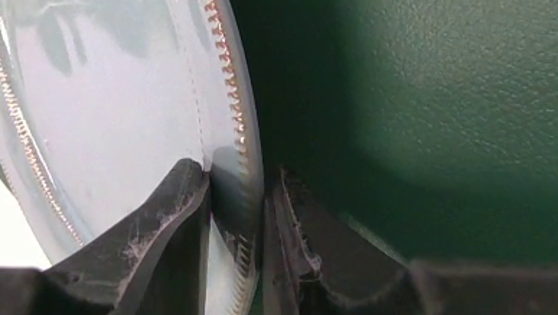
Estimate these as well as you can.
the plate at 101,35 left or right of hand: left
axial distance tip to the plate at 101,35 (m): 0.06
